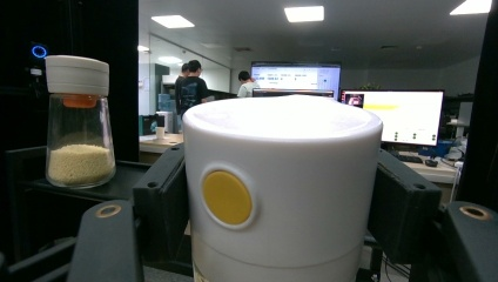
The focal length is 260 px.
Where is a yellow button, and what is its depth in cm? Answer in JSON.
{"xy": [227, 197], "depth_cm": 5.8}
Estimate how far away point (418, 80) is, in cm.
501.4
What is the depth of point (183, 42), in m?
4.955
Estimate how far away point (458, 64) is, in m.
4.636
